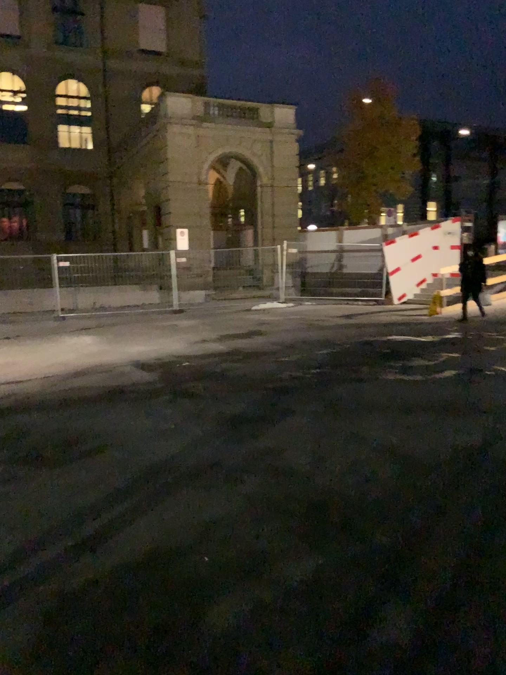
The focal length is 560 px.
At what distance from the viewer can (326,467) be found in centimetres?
397

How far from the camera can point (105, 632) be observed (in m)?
2.30

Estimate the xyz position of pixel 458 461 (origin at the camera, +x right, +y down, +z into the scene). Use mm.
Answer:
(1447, 919, 3922)

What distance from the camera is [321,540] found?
296 cm

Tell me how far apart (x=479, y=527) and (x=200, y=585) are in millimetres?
1523

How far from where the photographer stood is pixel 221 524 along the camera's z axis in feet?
10.5

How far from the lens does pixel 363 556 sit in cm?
278

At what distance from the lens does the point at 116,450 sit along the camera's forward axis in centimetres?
448

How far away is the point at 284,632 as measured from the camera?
2262 millimetres

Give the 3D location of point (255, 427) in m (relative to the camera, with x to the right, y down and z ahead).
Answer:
(0.03, 0.86, 4.94)

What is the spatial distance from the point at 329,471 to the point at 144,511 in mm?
1284

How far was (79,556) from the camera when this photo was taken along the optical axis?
115 inches

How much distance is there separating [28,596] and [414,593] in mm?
1743

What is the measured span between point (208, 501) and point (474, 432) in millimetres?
2286

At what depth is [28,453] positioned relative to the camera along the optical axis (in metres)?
4.48

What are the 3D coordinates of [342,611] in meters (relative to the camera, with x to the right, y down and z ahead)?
(0.38, 1.17, 2.34)
